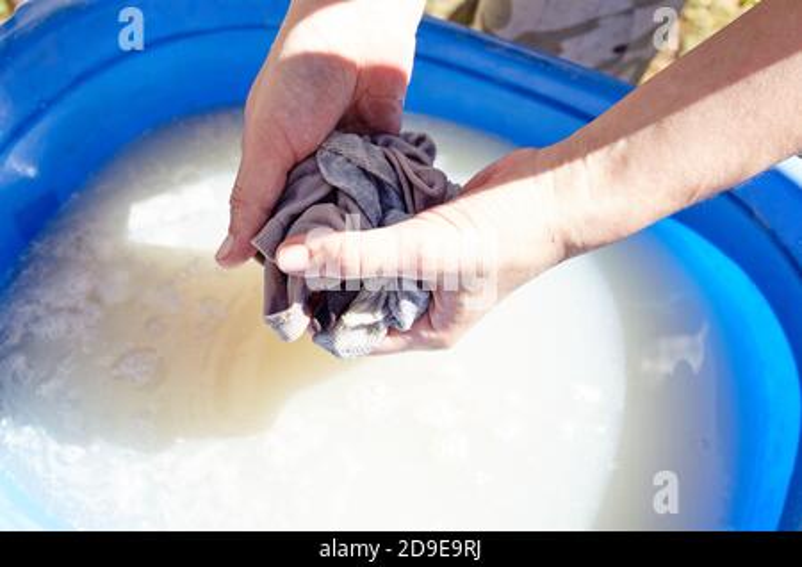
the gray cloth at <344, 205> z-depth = 76.9 centimetres
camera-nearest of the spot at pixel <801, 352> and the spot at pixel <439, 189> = The spot at pixel <439, 189>
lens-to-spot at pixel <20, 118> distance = 90.9 centimetres
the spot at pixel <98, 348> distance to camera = 91.2 centimetres
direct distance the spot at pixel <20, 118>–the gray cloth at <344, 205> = 27.0 centimetres
